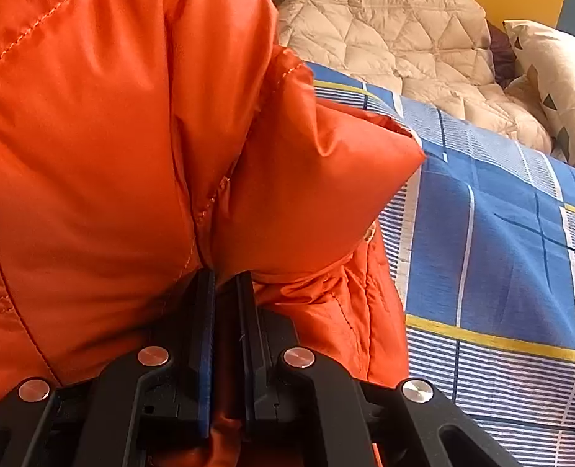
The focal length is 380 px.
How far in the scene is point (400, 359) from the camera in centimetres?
12.6

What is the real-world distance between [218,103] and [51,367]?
0.076m

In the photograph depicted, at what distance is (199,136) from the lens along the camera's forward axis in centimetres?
8.2

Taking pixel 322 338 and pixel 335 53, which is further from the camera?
pixel 335 53

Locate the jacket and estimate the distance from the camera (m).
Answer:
(8, 122), 0.057 m

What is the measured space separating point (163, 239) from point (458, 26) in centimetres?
74.1

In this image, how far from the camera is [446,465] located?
0.171 ft

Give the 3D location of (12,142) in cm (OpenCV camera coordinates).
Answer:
(-5.2, -1.7, 5.8)

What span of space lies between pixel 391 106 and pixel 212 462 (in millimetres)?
283

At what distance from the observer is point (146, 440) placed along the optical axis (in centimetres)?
6.4

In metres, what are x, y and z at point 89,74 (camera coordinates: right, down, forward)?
(-0.038, -0.031, 0.063)

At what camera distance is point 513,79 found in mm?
665

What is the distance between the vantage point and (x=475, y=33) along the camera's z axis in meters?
0.616

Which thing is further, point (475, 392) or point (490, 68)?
point (490, 68)

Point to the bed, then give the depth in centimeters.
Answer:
(535,272), 21.3 centimeters

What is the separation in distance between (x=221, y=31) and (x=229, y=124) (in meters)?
0.021

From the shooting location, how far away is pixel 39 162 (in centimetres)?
6.2

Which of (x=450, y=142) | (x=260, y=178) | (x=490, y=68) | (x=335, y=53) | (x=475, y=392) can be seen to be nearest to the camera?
(x=260, y=178)

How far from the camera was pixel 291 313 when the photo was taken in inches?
3.99
